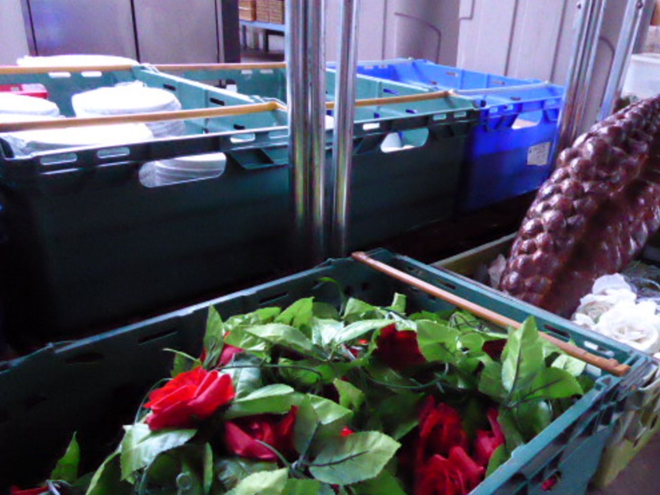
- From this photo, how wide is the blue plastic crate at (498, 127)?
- 0.39 m.
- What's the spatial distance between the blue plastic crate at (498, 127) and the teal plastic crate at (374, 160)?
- 0.32 m.
